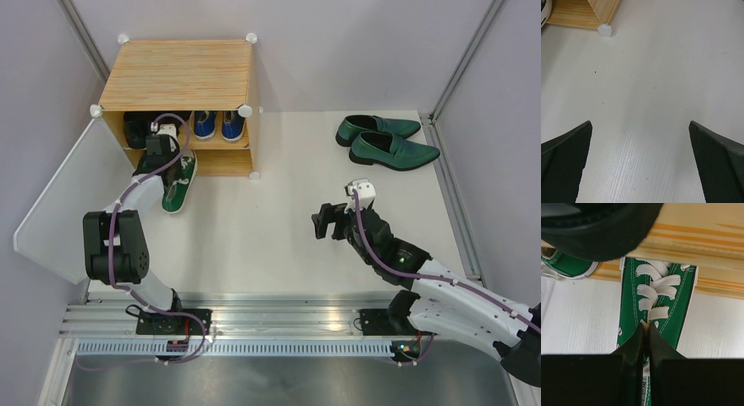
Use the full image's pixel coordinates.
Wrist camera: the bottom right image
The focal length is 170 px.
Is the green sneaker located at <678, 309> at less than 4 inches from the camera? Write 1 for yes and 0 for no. 0
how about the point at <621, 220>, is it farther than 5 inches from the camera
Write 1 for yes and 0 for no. 0
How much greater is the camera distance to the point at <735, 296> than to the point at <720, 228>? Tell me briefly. Looks like 5.0 inches.
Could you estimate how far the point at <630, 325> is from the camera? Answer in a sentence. I'd say 5.8 inches.
